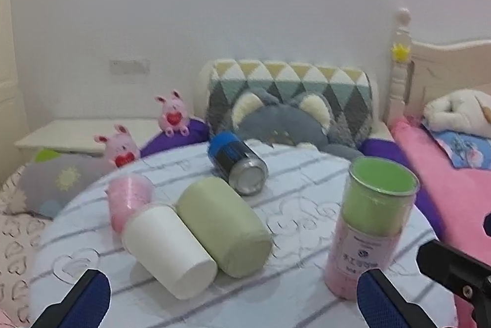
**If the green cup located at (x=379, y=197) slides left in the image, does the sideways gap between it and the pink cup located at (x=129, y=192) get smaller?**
Yes

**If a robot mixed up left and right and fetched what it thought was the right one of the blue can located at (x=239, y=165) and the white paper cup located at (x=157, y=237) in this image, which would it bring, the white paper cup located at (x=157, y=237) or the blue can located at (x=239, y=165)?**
The white paper cup

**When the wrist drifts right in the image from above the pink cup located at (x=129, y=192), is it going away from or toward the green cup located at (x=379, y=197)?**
Toward

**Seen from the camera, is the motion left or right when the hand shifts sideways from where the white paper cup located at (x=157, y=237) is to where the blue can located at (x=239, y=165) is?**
Right

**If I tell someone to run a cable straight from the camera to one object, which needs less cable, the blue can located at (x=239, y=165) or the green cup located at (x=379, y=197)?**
The green cup

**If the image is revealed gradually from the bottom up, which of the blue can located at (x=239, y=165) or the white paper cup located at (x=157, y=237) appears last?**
The blue can

